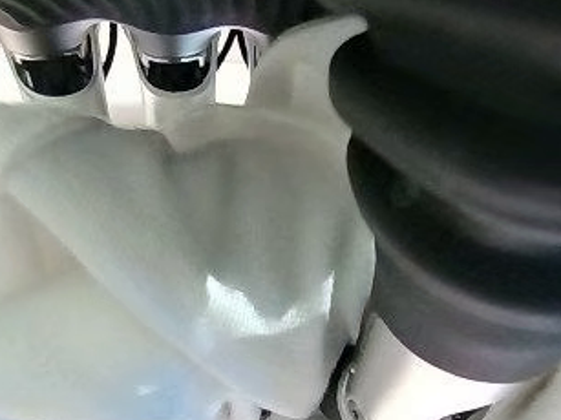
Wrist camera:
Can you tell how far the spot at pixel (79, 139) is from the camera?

3.0 in

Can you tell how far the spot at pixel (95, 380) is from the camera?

2.7 in

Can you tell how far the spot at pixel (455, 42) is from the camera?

1.8 in

